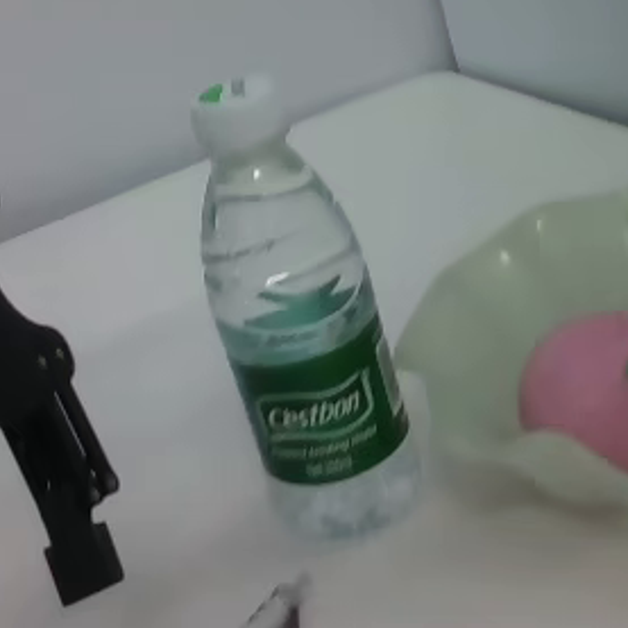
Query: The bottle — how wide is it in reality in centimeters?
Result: Close to 5.6 cm.
